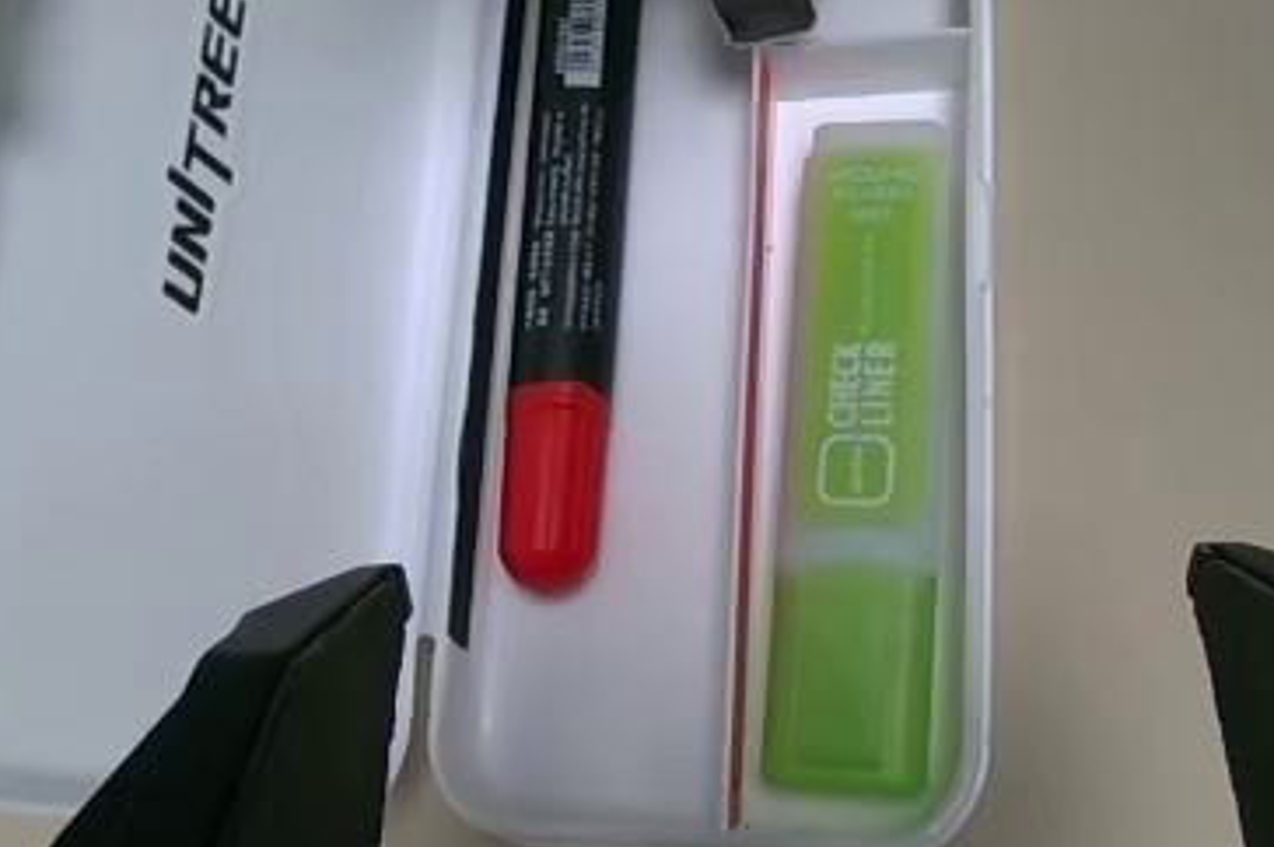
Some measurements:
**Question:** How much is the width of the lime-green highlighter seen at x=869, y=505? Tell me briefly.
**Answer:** Probably around 1.1 inches.

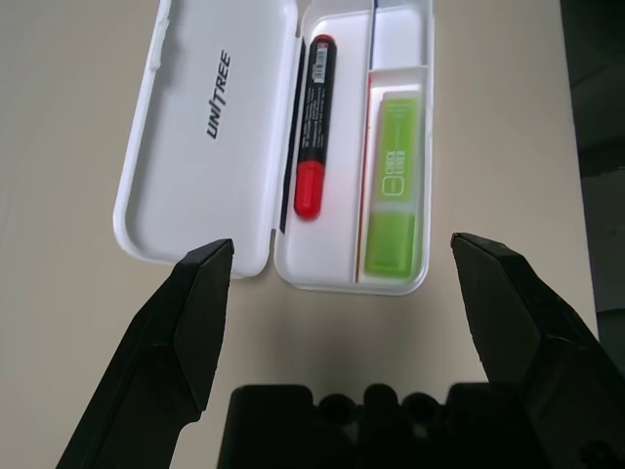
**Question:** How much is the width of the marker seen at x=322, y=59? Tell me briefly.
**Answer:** Probably around 0.6 inches.

